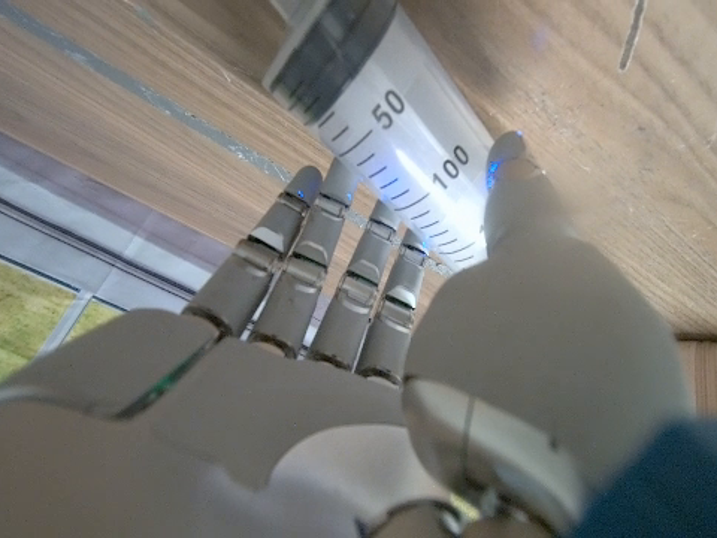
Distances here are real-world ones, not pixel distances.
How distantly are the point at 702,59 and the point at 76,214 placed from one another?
0.552m

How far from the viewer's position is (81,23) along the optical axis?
200mm

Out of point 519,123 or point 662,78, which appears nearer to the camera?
point 662,78

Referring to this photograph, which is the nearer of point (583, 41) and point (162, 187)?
point (583, 41)

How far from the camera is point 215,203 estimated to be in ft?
1.186

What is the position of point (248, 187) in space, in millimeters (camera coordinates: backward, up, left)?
(-300, 65, 95)

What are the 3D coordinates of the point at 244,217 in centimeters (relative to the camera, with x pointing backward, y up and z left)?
(-36.3, 5.0, 12.0)

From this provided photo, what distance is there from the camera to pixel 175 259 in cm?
45.5

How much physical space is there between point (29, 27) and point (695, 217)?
387mm

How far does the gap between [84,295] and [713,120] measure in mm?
541

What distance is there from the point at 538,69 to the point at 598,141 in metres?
0.043

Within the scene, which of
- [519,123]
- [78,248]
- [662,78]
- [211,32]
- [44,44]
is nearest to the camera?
[662,78]

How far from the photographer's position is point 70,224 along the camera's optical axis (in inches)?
16.50

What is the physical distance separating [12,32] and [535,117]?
0.320m

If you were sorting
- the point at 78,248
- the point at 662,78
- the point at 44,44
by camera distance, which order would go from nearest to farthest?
the point at 662,78, the point at 44,44, the point at 78,248

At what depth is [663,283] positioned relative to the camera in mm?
204

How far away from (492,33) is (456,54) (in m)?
0.015

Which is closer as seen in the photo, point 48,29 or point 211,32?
point 211,32

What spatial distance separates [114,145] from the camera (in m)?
0.327

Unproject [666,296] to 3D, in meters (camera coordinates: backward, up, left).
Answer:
(-0.215, -0.017, -0.209)

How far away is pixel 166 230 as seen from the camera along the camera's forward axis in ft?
1.502

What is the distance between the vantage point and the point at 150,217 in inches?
17.88

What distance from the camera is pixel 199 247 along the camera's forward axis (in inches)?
18.47
